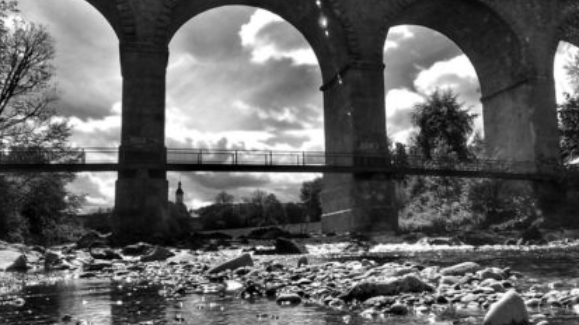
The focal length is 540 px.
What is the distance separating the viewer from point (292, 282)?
24.5 ft

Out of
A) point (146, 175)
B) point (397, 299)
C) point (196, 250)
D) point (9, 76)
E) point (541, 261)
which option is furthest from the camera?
point (9, 76)

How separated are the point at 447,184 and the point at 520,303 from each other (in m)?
35.2

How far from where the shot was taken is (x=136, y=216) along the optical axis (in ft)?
72.7

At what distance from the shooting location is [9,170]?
21.0 m

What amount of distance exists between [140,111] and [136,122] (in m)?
0.54

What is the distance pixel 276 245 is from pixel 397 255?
5203 millimetres

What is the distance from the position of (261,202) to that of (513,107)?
39147mm

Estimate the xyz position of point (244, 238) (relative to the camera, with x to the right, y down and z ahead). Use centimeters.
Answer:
(-176, 331, 2338)

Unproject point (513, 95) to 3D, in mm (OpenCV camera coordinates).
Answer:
(13275, -3882, 30159)

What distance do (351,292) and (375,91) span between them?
2195 cm

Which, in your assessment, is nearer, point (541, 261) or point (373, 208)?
point (541, 261)

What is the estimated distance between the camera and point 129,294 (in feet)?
24.6

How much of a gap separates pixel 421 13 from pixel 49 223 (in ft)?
72.9

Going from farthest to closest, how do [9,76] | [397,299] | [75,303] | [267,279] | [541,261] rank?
[9,76], [541,261], [267,279], [75,303], [397,299]

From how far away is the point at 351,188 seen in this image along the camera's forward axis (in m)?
26.1

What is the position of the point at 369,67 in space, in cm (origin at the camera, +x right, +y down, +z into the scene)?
(423, -478, 2697)

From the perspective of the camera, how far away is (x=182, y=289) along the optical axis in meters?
7.73

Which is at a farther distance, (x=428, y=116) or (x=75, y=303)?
(x=428, y=116)

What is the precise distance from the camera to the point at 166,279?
9.20 metres

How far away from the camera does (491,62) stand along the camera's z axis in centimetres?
3160

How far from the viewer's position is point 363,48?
2711cm

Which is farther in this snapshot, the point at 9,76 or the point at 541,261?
the point at 9,76
